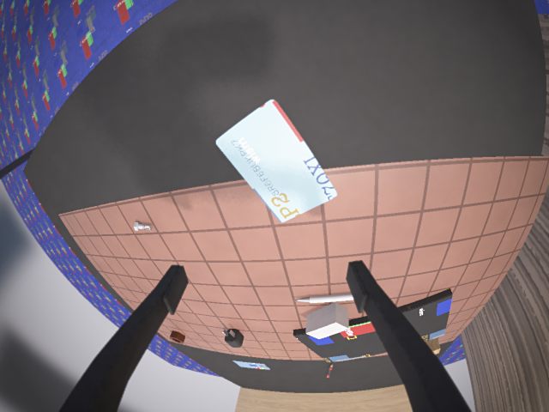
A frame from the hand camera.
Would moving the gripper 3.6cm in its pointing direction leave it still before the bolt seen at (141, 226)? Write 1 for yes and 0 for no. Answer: 1
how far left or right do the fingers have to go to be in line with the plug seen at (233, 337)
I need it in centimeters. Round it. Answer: left: 6cm
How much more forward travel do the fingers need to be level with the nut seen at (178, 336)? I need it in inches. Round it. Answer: approx. 6in
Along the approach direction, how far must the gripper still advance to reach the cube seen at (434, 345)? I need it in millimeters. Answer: approx. 61mm
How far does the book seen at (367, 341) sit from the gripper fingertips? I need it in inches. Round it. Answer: approx. 11in
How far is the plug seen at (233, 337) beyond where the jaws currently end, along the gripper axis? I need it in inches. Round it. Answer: approx. 4in
